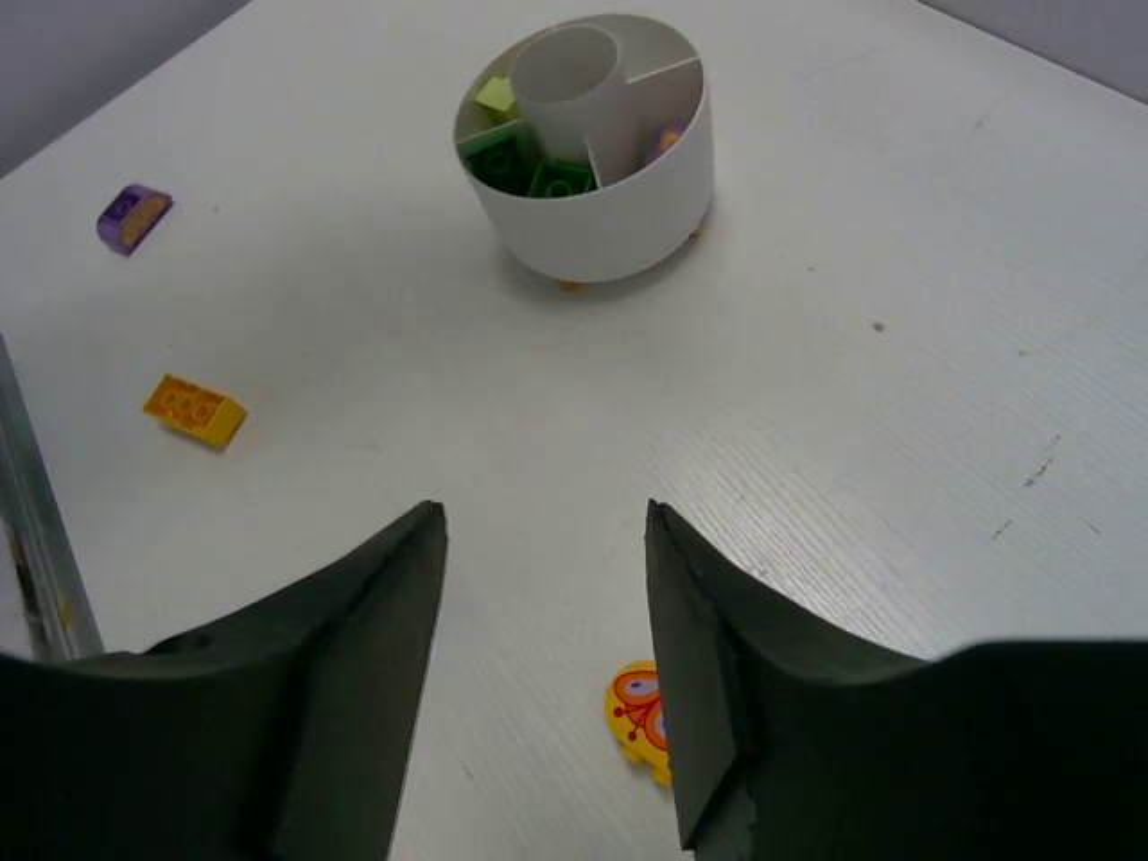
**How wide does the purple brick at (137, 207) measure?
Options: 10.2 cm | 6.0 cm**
6.0 cm

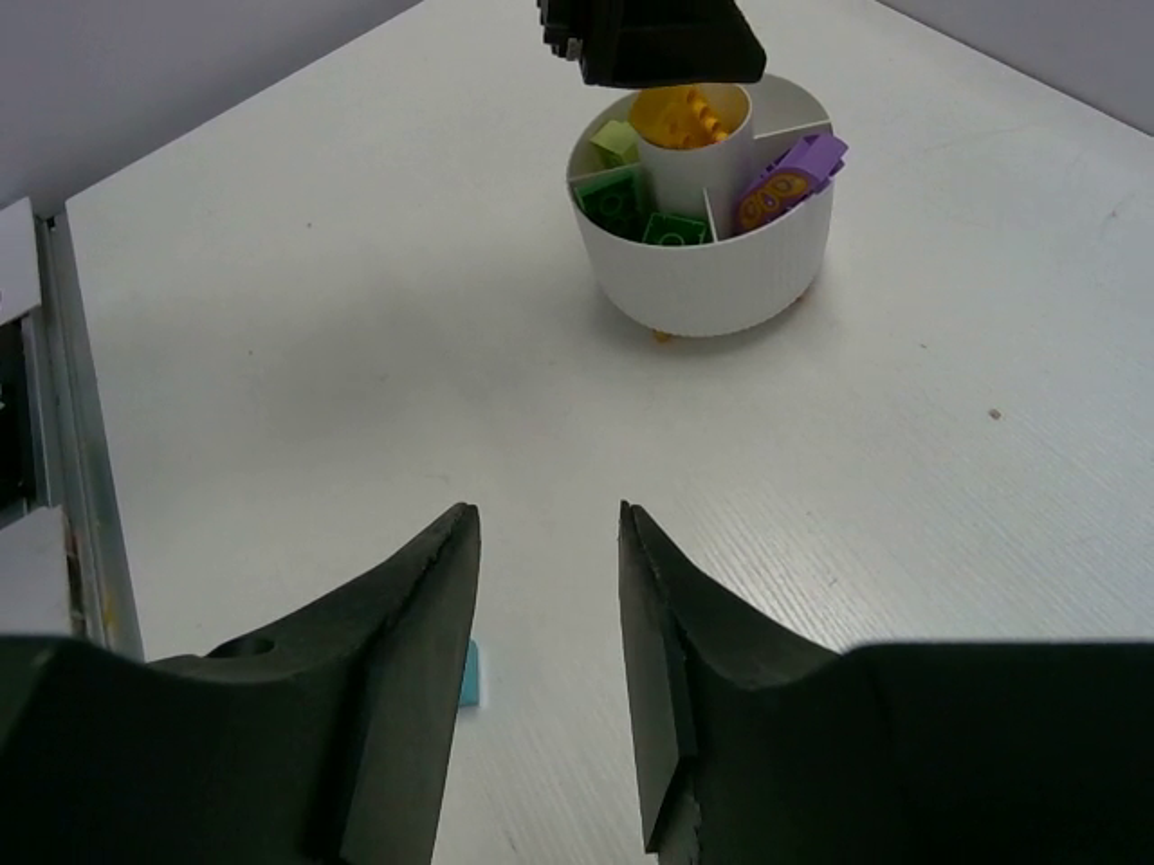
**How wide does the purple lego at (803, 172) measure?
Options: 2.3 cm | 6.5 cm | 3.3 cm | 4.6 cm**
2.3 cm

